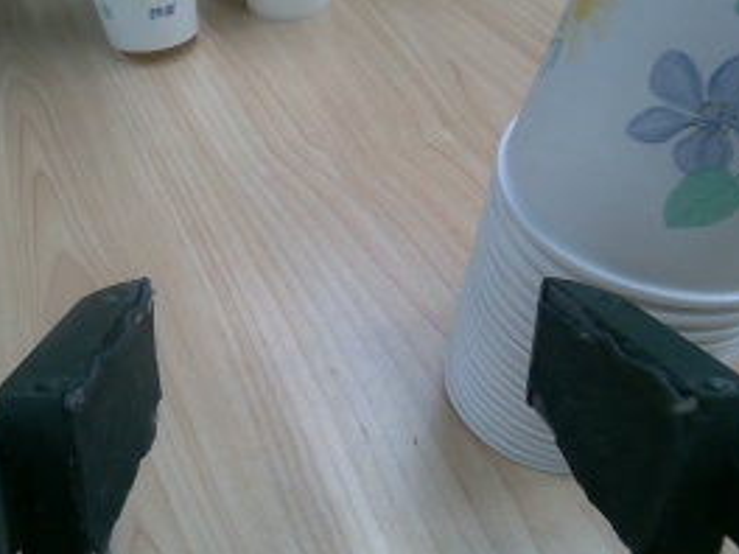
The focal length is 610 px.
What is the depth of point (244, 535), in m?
0.190
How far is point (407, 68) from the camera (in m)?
0.333
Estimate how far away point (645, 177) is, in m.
0.108
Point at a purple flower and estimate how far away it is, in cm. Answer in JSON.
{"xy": [715, 113], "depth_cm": 9.7}
